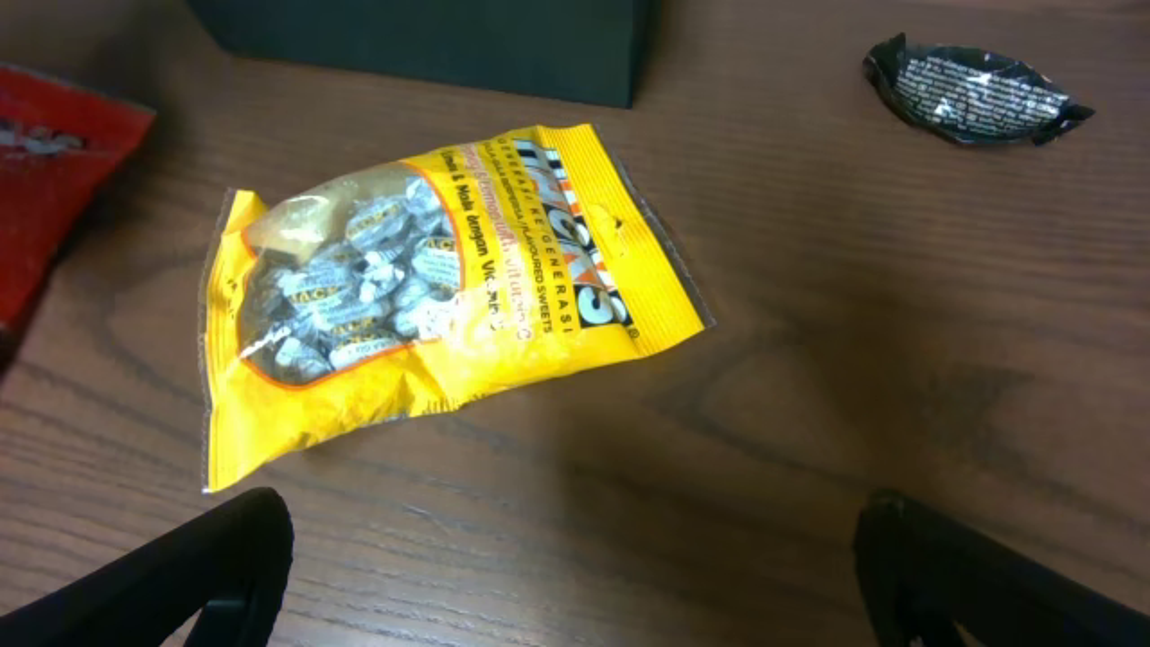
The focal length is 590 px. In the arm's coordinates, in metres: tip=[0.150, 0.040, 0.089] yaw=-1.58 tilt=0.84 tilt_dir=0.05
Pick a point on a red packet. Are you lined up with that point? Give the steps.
Red packet: at (74, 132)
Going straight down, the gripper lands at: (589, 556)
Error right in the image ≈ -0.216 m
Error up in the image ≈ 0.163 m
Image right, in the arm's axes = (cos(yaw), sin(yaw)) = (cos(-1.58), sin(-1.58)) = (-0.009, -1.000)
Image up, in the arm's axes = (-sin(yaw), cos(yaw)) = (1.000, -0.009)
Move = error right × image right + error up × image up = -0.216 × (-0.009, -1.000) + 0.163 × (1.000, -0.009) = (0.165, 0.215) m
New position = tip + move = (0.150, 0.040) + (0.165, 0.215) = (0.315, 0.255) m
Length of the move = √(0.165² + 0.215²) = 0.271 m
Lined up (within 0.02 m)? 0.271 ≥ 0.02, so no
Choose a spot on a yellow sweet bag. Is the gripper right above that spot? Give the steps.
Yellow sweet bag: at (464, 275)
Going straight down, the gripper lands at: (589, 556)
Error right in the image ≈ -0.039 m
Error up in the image ≈ 0.083 m
Image right, in the arm's axes = (cos(yaw), sin(yaw)) = (cos(-1.58), sin(-1.58)) = (-0.009, -1.000)
Image up, in the arm's axes = (-sin(yaw), cos(yaw)) = (1.000, -0.009)
Move = error right × image right + error up × image up = -0.039 × (-0.009, -1.000) + 0.083 × (1.000, -0.009) = (0.083, 0.038) m
New position = tip + move = (0.150, 0.040) + (0.083, 0.038) = (0.233, 0.078) m
Length of the move = √(0.083² + 0.038²) = 0.091 m
Lined up (within 0.02 m)? 0.091 ≥ 0.02, so no
